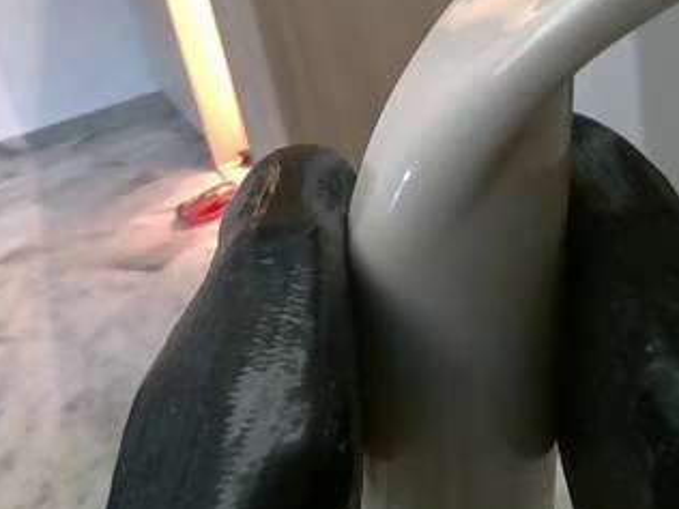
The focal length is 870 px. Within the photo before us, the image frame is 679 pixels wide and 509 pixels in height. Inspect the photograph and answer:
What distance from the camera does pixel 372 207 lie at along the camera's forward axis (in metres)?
0.070

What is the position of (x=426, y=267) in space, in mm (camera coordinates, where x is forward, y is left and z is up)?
(70, -7, -1)

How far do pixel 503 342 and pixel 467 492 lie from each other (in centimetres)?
2.0

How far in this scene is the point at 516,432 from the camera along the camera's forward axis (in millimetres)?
83

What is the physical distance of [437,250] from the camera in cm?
6.9

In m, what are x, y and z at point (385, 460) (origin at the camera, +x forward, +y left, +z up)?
(0.084, -0.004, -0.019)

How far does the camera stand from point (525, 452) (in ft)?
0.279

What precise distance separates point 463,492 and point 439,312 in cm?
2.4

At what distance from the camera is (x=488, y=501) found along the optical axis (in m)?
0.088

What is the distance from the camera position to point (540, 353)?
0.252 ft

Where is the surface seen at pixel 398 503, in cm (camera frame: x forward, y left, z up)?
(8.7, -0.6, -2.4)

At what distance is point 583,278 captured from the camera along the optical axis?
0.230 ft

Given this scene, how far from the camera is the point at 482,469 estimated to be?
0.280ft

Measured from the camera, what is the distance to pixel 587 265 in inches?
2.74
